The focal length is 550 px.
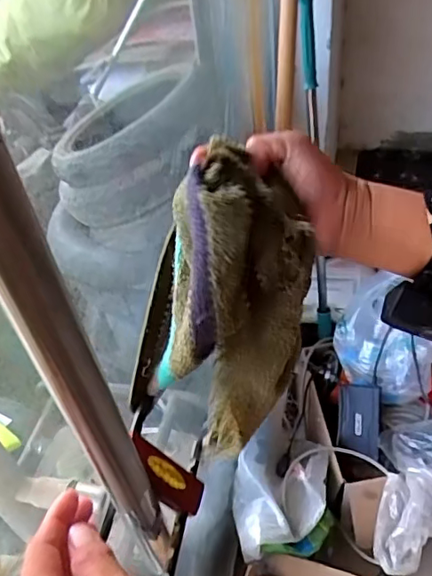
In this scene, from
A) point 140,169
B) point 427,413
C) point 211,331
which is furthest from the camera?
point 427,413

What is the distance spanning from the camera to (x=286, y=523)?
1.087 meters

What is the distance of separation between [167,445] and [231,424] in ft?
2.456

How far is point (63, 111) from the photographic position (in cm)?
216.3

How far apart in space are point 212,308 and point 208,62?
1078mm

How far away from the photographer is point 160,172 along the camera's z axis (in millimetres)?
1018

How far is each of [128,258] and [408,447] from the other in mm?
742

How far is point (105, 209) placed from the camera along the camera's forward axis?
1.051 metres

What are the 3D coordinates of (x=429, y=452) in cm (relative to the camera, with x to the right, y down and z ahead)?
(45.9, 35.4, 115.5)

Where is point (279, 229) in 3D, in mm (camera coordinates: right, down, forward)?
(45, -41, 382)

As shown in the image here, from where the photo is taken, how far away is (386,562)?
104.9 centimetres

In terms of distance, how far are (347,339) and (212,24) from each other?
2.549 ft

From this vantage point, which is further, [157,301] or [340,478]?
[340,478]

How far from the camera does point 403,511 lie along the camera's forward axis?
3.445ft

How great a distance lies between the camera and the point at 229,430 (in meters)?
0.451

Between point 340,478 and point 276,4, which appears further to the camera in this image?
point 340,478

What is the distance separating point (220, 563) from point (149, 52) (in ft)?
5.268

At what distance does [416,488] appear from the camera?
1.078 meters

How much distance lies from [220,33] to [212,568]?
1151 millimetres

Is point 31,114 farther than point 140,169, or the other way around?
point 31,114

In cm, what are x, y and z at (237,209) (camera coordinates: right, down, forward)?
(1.4, -5.1, 35.5)

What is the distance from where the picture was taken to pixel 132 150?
3.193ft

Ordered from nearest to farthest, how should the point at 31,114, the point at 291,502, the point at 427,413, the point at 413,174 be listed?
the point at 291,502 < the point at 427,413 < the point at 413,174 < the point at 31,114
